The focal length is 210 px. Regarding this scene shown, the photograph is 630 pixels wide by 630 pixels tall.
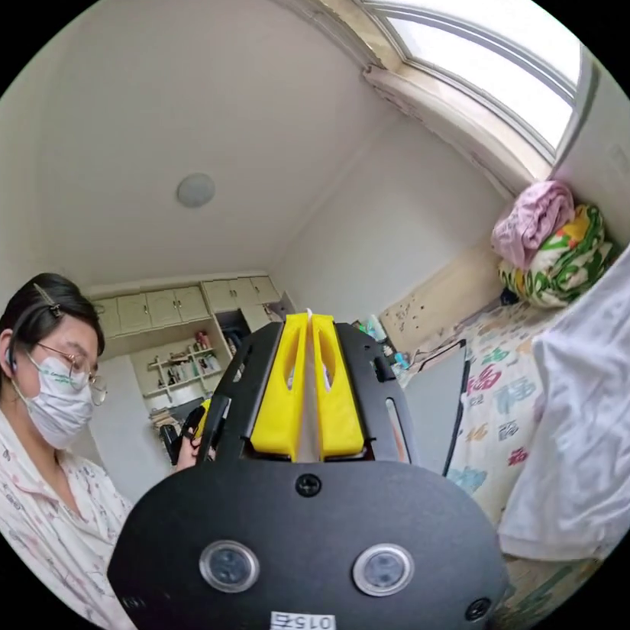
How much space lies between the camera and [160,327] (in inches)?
105.43

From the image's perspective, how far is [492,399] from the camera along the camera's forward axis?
631 millimetres

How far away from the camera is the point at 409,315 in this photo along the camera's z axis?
8.620 ft

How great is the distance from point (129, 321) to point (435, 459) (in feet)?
11.834

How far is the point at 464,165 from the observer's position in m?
1.779

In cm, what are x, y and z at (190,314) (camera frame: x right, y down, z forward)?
(-195.1, -2.0, 304.3)

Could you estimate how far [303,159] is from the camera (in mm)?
2358

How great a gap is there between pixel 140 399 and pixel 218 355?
1.495m

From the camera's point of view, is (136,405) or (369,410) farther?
(136,405)

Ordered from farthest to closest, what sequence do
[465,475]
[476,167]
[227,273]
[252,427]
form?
[227,273]
[476,167]
[465,475]
[252,427]

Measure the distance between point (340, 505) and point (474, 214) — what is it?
2.821 metres

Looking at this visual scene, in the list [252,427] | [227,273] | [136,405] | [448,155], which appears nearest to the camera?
[252,427]

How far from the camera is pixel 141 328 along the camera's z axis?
249.2 centimetres

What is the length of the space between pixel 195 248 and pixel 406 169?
3090 millimetres

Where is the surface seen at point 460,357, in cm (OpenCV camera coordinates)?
(104.2, 29.5, 132.1)

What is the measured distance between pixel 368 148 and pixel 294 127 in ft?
3.978

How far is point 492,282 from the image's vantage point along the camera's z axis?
187.5 centimetres

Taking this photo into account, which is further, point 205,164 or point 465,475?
point 205,164

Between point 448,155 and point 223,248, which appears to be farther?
point 223,248

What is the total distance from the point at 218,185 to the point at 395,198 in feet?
7.240

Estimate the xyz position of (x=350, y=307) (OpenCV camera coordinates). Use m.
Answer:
(0.541, -0.118, 3.226)

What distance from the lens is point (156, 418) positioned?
7.060 feet

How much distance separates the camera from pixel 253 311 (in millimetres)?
3673
